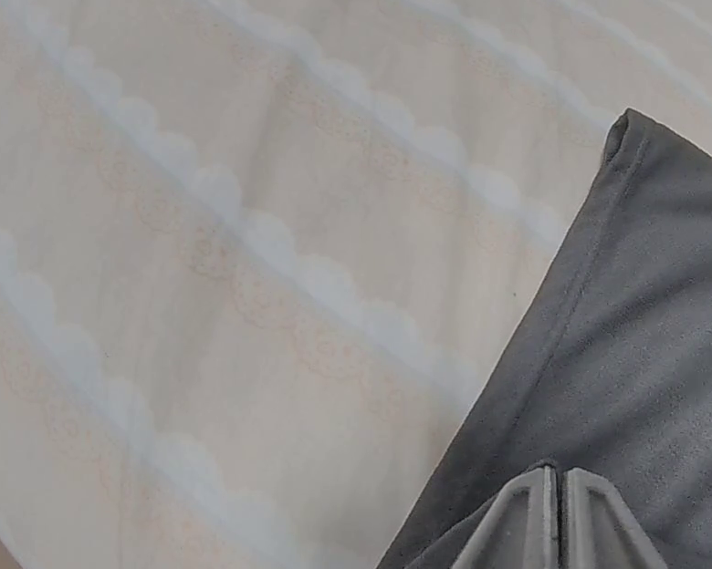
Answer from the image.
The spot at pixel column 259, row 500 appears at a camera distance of 16 centimetres.
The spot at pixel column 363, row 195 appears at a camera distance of 19 centimetres.
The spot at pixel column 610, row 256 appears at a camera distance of 17 centimetres.
